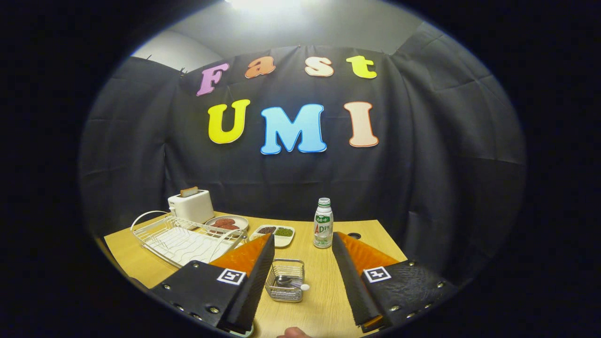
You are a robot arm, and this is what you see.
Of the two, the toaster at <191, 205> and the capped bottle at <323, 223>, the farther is the toaster.
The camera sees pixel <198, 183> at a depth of 81.6 cm.
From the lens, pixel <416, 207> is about 64.0 cm away.
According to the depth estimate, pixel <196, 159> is 80.2 cm from the camera.
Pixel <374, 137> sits 72.4 cm from the camera.
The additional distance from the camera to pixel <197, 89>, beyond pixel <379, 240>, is 29.2 cm.
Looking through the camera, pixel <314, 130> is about 74.7 cm away.
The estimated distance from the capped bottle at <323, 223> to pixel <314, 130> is 52.6 cm.
